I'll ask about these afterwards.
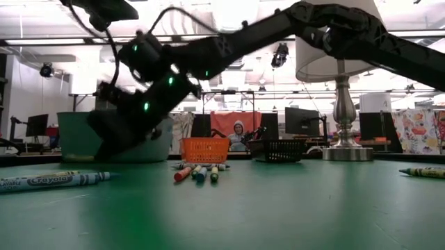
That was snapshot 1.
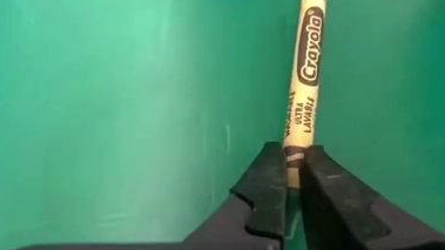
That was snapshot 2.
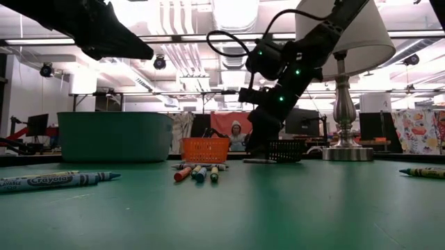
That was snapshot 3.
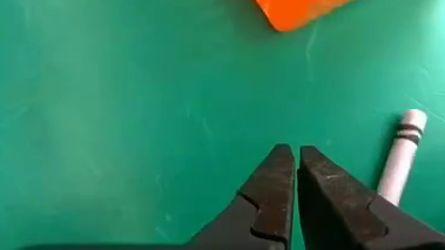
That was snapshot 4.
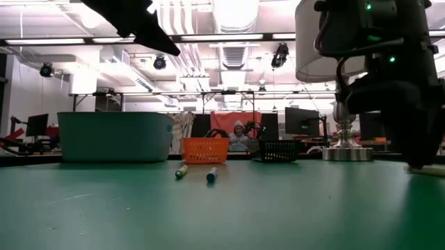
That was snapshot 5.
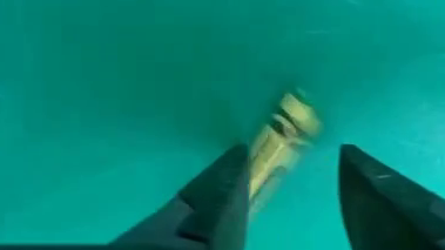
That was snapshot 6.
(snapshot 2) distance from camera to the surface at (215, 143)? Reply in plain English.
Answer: The depth is 12.8 centimetres.
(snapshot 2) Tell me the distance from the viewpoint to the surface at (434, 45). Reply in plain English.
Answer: It's about 14.6 centimetres away.
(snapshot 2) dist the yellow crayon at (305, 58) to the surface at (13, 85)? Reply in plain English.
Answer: Around 9.7 centimetres.
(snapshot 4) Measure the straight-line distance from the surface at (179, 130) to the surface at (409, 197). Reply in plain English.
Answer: My estimate is 9.0 centimetres.
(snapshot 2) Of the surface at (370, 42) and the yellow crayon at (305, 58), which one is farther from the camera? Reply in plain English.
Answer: My answer is the surface at (370, 42).
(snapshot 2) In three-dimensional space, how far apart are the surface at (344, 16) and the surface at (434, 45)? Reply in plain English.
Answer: Approximately 3.9 centimetres.
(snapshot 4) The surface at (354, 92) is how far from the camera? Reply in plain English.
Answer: I'd estimate 14.7 centimetres.
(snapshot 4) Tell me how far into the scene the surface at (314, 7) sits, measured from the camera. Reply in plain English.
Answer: It's about 11.4 centimetres away.
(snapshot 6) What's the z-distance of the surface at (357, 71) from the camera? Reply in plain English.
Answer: The depth is 10.8 centimetres.
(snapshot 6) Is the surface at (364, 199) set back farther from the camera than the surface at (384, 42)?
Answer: No
